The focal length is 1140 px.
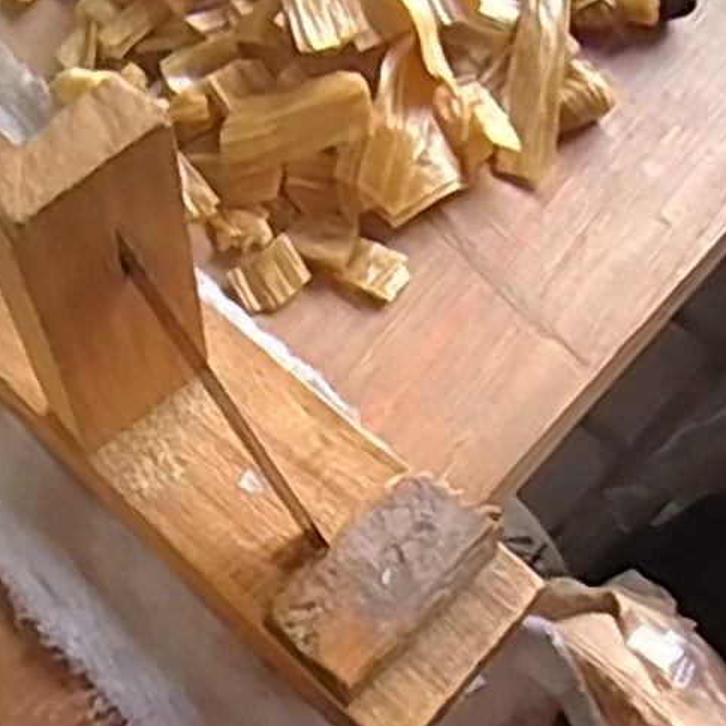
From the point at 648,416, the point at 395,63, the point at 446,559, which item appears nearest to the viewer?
the point at 446,559

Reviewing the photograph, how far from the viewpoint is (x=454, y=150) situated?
0.387m

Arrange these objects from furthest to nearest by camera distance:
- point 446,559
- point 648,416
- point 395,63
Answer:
1. point 648,416
2. point 395,63
3. point 446,559

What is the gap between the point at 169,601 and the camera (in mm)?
302

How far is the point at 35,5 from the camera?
419 mm

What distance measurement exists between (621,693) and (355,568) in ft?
0.459

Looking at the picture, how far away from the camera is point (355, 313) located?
1.170ft

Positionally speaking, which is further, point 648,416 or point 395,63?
point 648,416

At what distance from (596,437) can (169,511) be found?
2.055 ft

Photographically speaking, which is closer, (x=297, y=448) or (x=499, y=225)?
(x=297, y=448)

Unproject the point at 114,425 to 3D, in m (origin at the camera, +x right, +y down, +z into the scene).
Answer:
(-0.065, 0.017, 0.296)

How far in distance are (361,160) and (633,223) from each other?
3.74 inches

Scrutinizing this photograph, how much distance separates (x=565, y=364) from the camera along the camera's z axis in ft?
1.157

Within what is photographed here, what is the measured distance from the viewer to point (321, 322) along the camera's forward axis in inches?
13.91

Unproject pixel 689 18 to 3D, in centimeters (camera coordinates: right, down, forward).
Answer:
(12.3, -13.1, 43.9)

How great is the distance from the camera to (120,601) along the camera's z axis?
300 millimetres

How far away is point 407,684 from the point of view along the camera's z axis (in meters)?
0.277

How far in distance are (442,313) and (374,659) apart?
127 millimetres

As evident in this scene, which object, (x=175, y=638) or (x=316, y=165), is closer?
(x=175, y=638)

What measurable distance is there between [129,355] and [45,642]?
78 mm

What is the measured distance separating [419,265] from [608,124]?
94 millimetres

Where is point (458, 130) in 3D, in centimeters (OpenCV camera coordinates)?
(3.2, -7.9, 38.7)

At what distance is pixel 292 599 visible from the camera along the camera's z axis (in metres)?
0.273
